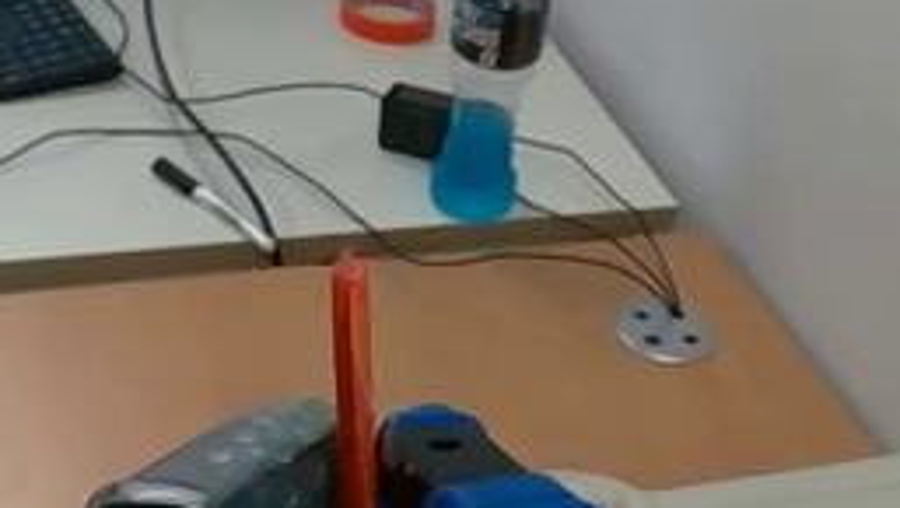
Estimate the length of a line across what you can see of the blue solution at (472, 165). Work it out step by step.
True span ≈ 9.2 cm
Endpoints: (472, 103), (472, 222)
Span in pixels = 222 − 103 = 119 px
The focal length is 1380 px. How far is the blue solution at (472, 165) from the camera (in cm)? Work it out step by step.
Distance from the camera = focal length × true span ÷ span in pixels = 1380 × 9.2 ÷ 119 = 106.7 cm
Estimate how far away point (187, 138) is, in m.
1.102
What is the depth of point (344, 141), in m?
1.133
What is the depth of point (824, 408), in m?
0.981
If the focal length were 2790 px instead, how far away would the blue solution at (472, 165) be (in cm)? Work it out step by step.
Distance from the camera = focal length × true span ÷ span in pixels = 2790 × 9.2 ÷ 119 = 215.7 cm
